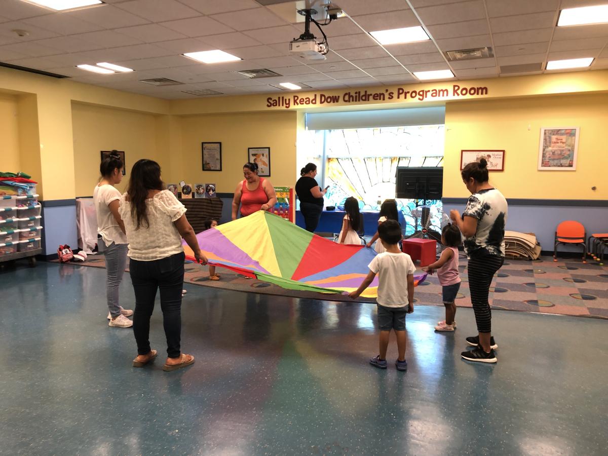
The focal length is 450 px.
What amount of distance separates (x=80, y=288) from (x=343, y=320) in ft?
10.6

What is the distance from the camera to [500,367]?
10.4ft

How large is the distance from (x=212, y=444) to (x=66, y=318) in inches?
104

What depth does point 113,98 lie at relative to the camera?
330 inches

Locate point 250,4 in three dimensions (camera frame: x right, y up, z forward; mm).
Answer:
(-490, 2050, 4094)

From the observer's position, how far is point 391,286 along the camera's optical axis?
303 cm

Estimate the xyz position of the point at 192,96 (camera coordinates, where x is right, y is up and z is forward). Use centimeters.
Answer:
(-229, 272, 921)

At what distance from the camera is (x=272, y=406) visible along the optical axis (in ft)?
8.63

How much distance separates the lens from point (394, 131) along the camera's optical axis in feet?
31.3

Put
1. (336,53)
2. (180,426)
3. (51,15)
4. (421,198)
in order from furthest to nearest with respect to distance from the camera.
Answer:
(421,198), (336,53), (51,15), (180,426)

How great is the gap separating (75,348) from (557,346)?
12.4ft

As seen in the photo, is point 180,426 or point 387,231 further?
point 387,231

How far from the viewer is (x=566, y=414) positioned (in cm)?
255

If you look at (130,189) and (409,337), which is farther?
(409,337)

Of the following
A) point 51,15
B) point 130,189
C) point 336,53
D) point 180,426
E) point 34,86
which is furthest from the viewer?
point 34,86

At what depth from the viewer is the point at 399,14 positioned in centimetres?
441

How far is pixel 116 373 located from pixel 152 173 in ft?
4.60

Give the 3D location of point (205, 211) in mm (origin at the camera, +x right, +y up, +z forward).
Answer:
(-1977, 330, 8961)

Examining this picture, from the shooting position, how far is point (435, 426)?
242cm

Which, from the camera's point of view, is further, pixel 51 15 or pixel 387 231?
pixel 51 15

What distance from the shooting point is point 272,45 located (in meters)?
5.43

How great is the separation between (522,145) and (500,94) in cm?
94

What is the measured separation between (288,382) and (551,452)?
1.52 metres
